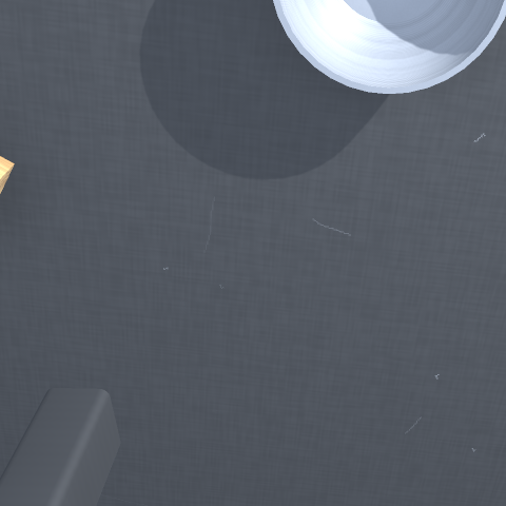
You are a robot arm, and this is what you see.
1. distance left right from fingers to point column 492, row 244, in centimeters?
Right: 5.6 centimetres.
2. Would a move to the left bring the gripper in line with point column 292, row 15? Return a boolean.
True
3. Is point column 387, row 374 less than 50 centimetres from where the fingers end? Return a boolean.
True
